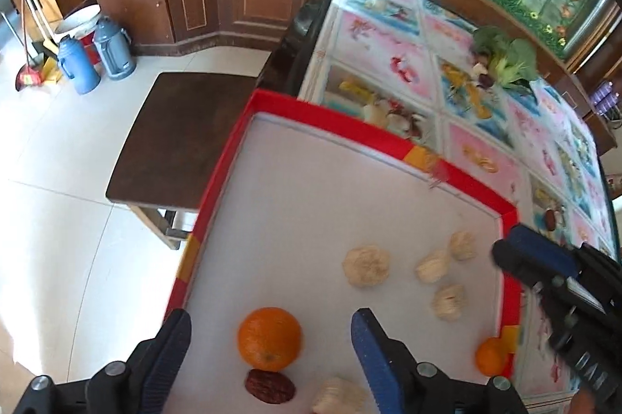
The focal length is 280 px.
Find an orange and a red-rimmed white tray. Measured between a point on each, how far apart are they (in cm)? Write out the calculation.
Orange: at (268, 337), depth ≈ 12.7 cm
Red-rimmed white tray: at (307, 183), depth ≈ 18.3 cm
Gap across the image ≈ 8.8 cm
Depth gap = 18.3 - 12.7 = 5.6 cm
Distance = √(gap across the image² + depth gap²) = √(8.8² + 5.6²) = 10.4 cm
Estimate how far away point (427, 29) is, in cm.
29.1
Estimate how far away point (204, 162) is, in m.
0.481
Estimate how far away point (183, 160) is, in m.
0.480
